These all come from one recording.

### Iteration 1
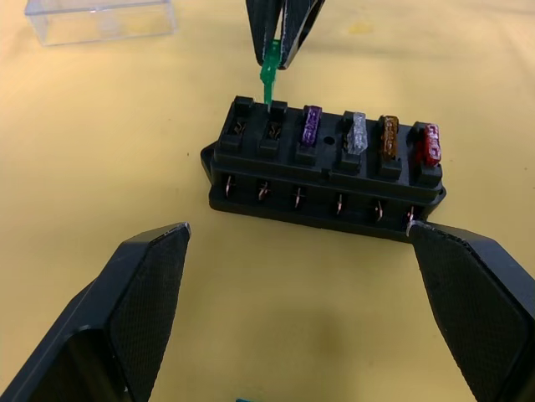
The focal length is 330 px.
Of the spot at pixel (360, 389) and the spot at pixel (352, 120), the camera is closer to the spot at pixel (360, 389).

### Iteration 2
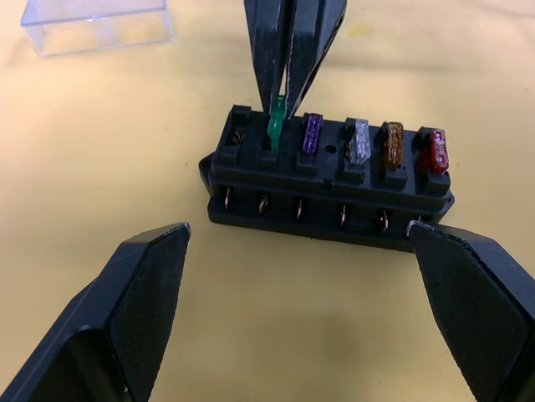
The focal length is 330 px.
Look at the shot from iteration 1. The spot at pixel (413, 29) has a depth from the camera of 23.7 cm.

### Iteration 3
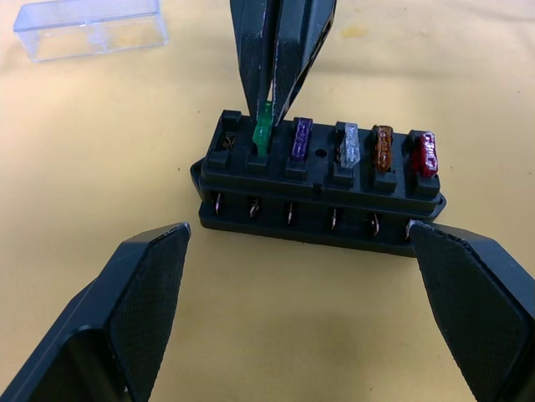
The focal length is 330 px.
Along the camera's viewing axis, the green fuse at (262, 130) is 12.1 cm out.
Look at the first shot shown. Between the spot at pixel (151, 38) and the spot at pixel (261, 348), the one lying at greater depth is the spot at pixel (151, 38).
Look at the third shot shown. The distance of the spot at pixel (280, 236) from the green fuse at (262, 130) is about 4.4 cm.
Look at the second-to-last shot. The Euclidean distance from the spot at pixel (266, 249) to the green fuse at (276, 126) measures 5.1 cm.
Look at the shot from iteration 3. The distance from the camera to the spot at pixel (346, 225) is 13.5 cm.
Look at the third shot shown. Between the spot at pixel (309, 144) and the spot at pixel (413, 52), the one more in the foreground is the spot at pixel (309, 144).
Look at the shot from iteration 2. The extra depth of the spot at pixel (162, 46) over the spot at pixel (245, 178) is 9.7 cm.
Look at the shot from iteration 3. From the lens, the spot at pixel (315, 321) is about 11.9 cm away.
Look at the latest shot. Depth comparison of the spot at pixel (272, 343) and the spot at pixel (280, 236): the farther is the spot at pixel (280, 236).
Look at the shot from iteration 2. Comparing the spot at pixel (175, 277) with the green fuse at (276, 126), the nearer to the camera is the spot at pixel (175, 277).
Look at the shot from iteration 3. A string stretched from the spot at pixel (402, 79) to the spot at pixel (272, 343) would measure 17.1 cm.
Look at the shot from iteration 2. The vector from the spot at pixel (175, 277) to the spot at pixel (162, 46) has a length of 19.0 cm.
